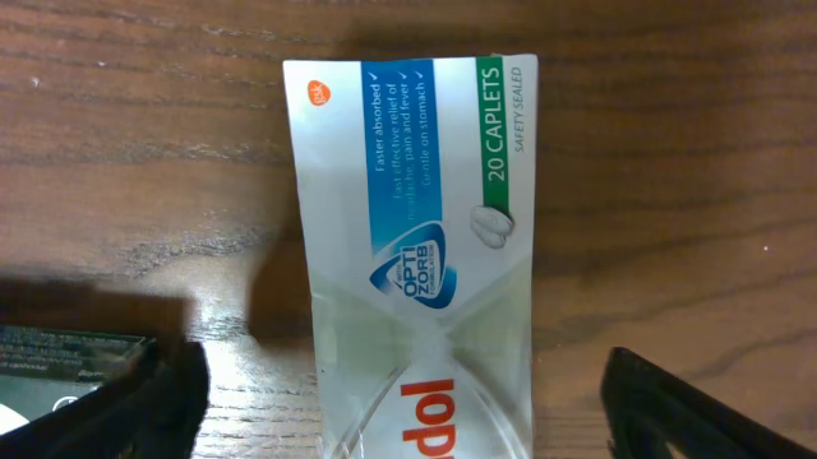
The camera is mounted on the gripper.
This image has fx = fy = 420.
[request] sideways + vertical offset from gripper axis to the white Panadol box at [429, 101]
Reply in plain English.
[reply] Aligning the claw with the white Panadol box at [429, 101] in the gripper's own frame takes 0.5 cm to the right and 6.0 cm up.
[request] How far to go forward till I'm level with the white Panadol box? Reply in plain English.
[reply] Depth-wise, along the approach, the white Panadol box lies in front of the fingers by 0.9 cm.
